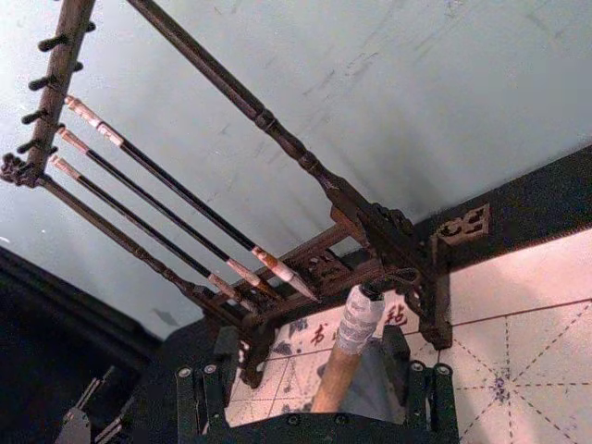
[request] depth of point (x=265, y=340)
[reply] 46.0 cm
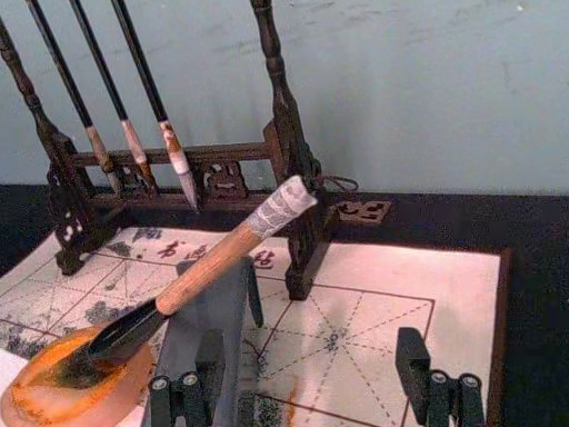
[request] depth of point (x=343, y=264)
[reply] 35.4 cm
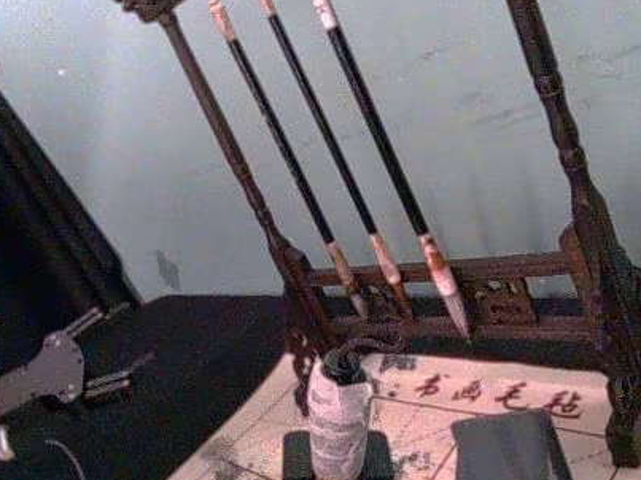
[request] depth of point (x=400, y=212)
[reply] 58.7 cm
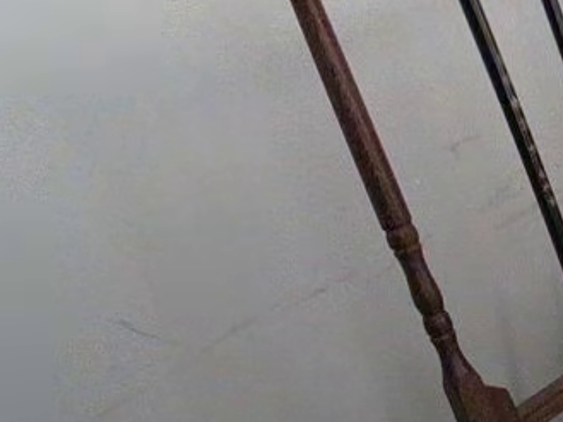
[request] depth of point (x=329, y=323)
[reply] 37.7 cm
